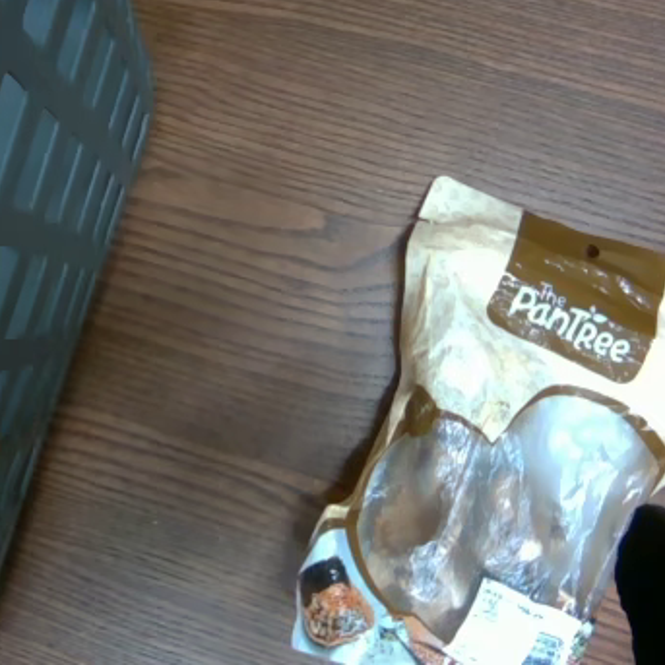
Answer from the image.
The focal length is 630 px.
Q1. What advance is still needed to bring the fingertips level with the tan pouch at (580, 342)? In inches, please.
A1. 6.8 inches

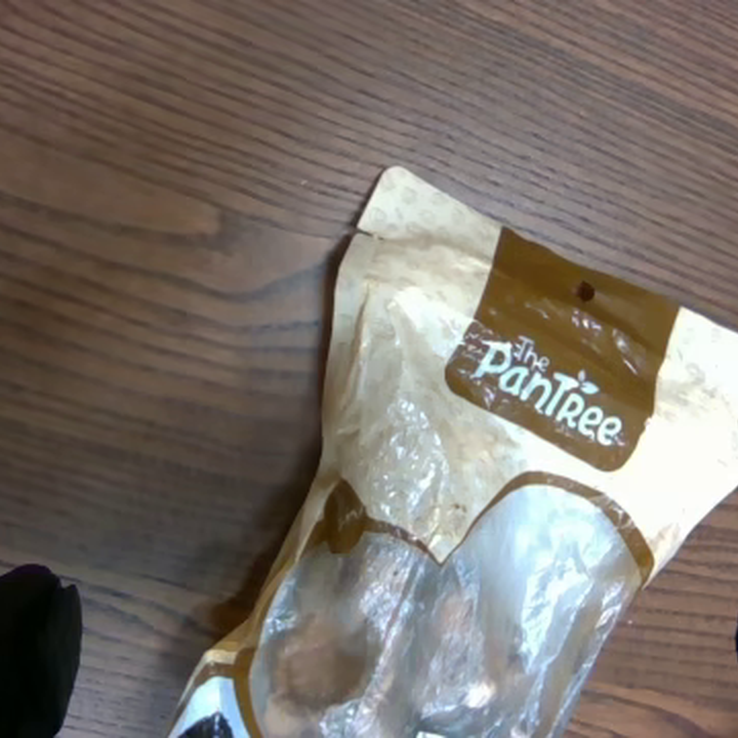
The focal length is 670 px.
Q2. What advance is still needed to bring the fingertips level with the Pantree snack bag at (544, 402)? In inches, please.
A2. 4.5 inches

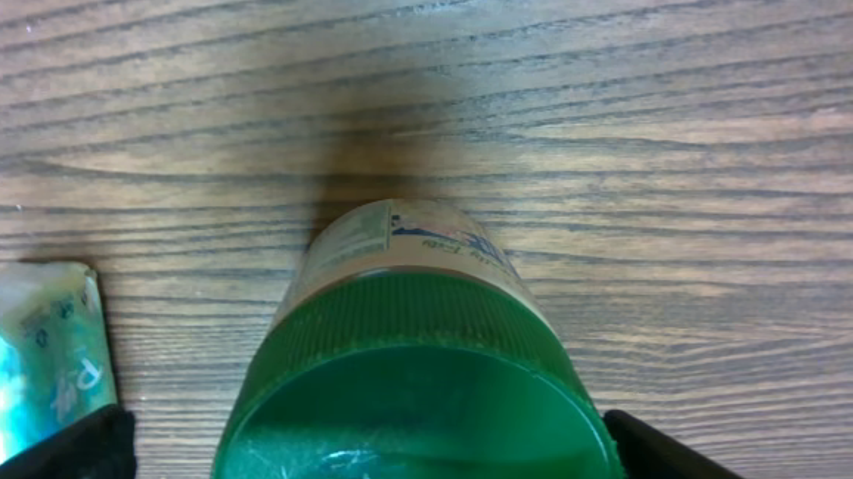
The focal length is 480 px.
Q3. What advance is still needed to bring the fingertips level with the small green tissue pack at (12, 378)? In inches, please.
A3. 0.8 inches

